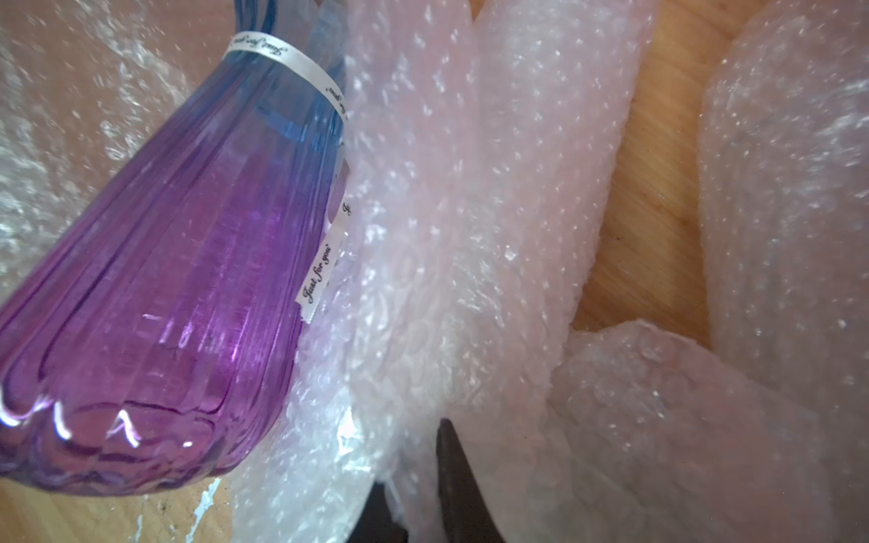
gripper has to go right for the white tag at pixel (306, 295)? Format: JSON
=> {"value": false}
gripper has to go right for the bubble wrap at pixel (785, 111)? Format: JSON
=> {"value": true}
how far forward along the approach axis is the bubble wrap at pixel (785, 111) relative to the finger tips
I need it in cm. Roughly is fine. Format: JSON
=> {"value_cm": 10}
